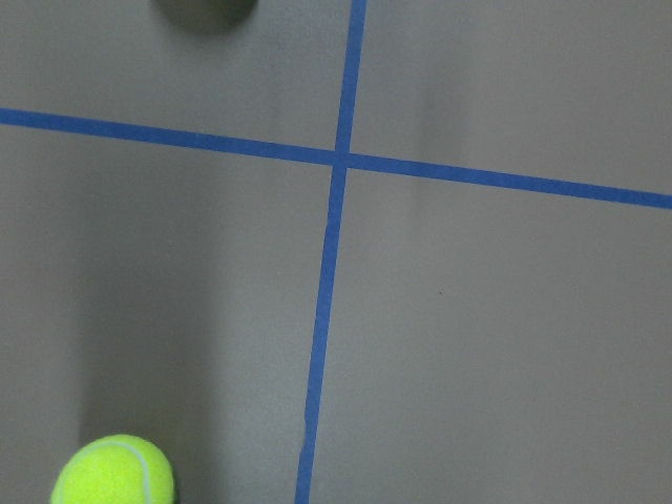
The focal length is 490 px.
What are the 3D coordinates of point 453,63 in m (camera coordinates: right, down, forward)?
(0.081, -0.128, 0.330)

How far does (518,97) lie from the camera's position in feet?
1.10

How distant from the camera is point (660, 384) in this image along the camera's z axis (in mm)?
362

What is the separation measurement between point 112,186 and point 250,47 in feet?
0.42

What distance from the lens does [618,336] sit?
0.36 meters

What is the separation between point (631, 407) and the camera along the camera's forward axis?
0.36 m

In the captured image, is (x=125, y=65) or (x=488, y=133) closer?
(x=125, y=65)

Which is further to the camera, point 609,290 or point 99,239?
point 609,290

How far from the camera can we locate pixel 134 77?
314mm

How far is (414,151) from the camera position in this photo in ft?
1.09

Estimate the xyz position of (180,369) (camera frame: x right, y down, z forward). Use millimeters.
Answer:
(-105, 80, 331)

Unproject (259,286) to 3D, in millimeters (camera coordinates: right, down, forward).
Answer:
(-51, 24, 331)

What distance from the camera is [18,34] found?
1.003ft

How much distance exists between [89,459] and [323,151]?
23.5 centimetres

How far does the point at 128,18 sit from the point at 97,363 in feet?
0.74

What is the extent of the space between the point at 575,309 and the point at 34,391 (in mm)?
379

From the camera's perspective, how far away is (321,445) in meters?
0.34

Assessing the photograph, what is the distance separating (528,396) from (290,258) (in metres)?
0.20

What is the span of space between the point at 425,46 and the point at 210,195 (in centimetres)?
17.6

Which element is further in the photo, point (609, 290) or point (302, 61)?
point (609, 290)

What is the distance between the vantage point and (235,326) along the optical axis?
332 mm
